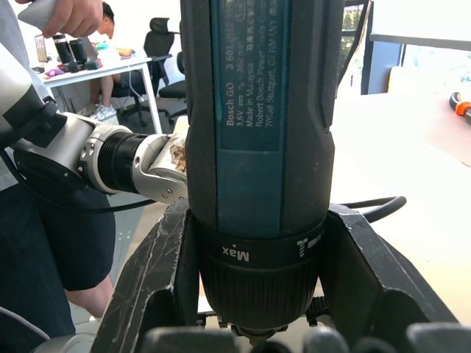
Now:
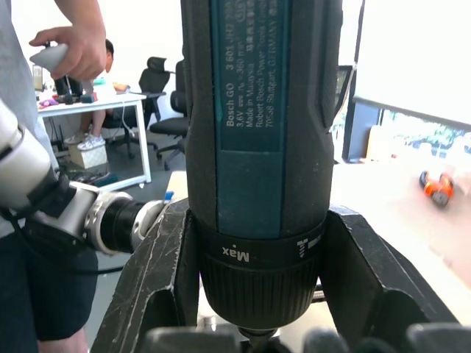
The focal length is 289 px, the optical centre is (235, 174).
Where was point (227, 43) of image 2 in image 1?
moved
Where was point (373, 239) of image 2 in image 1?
on the gripper
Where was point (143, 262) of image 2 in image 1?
on the gripper
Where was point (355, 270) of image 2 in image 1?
on the gripper
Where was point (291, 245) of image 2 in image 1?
on the gripper
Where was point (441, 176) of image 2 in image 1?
out of view
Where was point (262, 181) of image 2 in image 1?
moved
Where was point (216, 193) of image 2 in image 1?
on the gripper
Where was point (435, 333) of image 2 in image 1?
on the gripper
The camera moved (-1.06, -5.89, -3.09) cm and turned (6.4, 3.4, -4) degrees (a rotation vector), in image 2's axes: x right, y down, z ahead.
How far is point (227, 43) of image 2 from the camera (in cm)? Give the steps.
Same point in image 1: it moved, so can't triangulate
Estimated depth ≈ 5.9 cm
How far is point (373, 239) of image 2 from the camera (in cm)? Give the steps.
Same point in image 1: it moves with the camera, so can't triangulate
Estimated depth ≈ 6.7 cm
